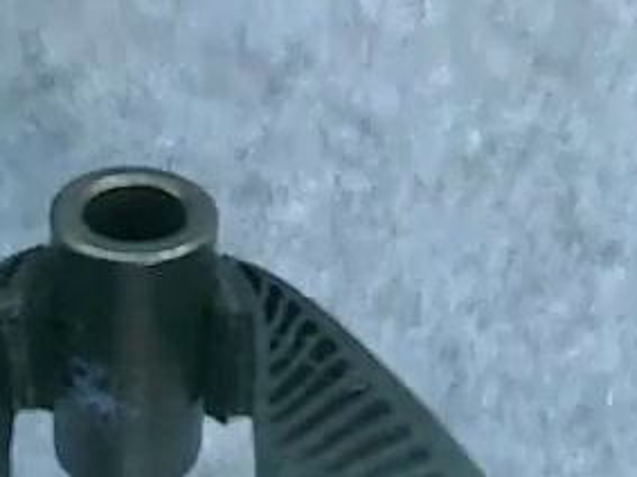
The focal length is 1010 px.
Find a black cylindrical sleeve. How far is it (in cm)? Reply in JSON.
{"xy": [129, 343], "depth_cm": 10.9}
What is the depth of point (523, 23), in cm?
17.3
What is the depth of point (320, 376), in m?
0.10
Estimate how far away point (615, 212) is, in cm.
16.8
